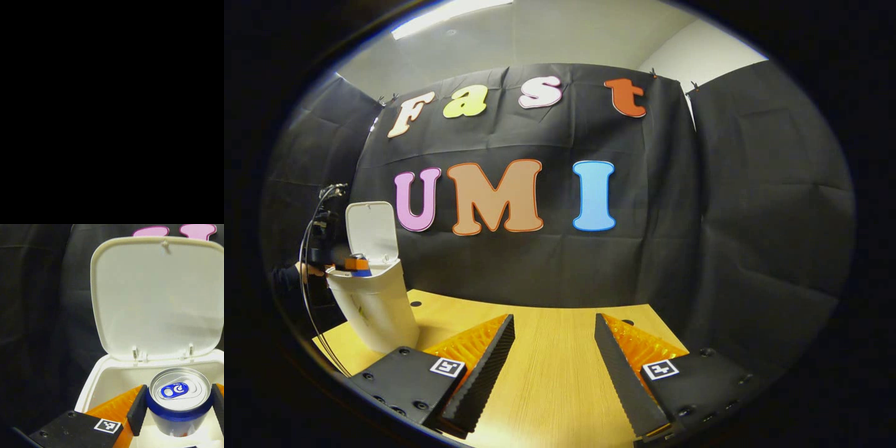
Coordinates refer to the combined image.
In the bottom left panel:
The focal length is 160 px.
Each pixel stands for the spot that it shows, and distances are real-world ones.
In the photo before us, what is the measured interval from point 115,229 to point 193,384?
0.686 meters

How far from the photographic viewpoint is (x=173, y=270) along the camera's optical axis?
155mm

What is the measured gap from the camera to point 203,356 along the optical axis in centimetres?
20.5

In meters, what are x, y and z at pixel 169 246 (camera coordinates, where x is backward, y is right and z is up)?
(-0.140, 0.057, 0.120)

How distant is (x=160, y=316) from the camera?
0.623ft

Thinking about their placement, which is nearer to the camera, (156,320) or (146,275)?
(146,275)

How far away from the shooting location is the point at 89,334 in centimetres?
77.3

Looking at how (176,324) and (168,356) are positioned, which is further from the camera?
(168,356)

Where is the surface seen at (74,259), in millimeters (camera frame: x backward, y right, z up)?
(-674, -232, 408)

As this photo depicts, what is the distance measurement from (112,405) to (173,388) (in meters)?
0.058

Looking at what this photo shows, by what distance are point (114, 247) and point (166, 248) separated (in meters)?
0.064

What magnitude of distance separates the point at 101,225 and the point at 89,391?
0.736 m

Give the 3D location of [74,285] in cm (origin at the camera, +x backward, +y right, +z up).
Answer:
(-71.4, -20.6, 26.4)

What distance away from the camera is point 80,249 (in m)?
0.642

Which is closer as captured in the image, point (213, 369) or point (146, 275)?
point (146, 275)

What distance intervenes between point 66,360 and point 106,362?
0.735m

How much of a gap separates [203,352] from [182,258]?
0.541 feet

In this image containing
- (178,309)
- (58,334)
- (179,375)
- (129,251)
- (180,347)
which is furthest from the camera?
(58,334)

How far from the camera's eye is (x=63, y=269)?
72.7cm

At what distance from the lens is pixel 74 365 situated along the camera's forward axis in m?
0.947

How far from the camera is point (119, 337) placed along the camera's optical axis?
21.8 cm

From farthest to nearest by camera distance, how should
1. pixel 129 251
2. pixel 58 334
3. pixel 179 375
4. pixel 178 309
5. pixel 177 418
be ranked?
pixel 58 334, pixel 178 309, pixel 129 251, pixel 179 375, pixel 177 418

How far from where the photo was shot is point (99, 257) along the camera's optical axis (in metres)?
0.166
